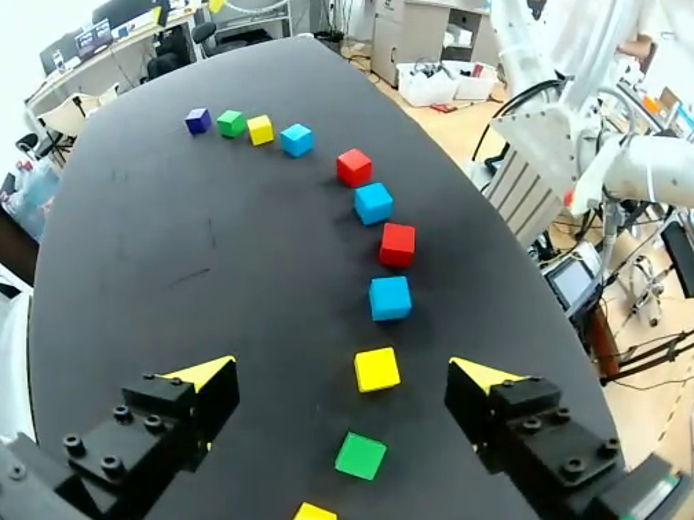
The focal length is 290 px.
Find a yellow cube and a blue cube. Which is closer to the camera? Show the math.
Yellow cube: pixel (375, 366), depth ≈ 21.4 cm
Blue cube: pixel (390, 292), depth ≈ 24.5 cm
Comparison: 21.4 < 24.5
Closer: yellow cube
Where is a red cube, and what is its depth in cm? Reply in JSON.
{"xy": [353, 164], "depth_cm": 32.3}
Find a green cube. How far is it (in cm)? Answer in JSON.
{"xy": [360, 457], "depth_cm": 17.8}
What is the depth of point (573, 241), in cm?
123.9
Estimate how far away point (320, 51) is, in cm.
57.7
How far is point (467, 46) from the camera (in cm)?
168.6
